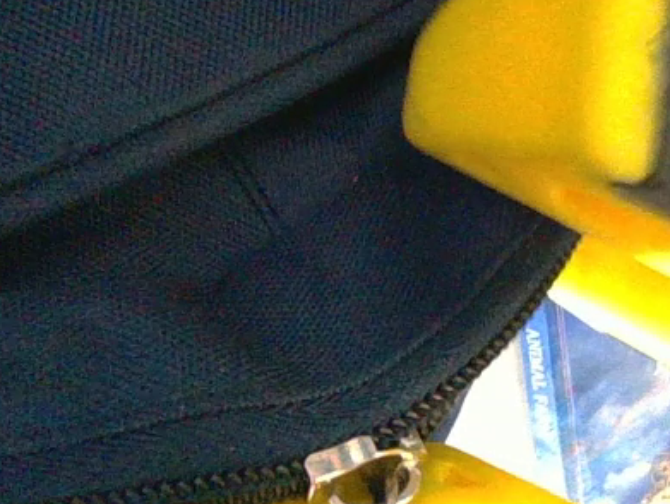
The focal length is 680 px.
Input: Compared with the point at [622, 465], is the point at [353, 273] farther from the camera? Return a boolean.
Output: False
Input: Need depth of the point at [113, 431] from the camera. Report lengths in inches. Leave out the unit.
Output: 2.9
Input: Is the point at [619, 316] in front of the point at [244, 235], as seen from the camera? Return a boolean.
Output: False
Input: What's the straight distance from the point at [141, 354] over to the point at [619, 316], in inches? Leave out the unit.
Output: 3.4
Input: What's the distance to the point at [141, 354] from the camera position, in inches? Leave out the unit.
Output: 3.1
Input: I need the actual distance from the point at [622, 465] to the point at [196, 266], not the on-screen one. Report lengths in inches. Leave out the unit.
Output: 6.8
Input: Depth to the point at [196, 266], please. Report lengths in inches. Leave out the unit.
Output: 3.8
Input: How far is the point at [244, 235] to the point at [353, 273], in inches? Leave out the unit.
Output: 0.7
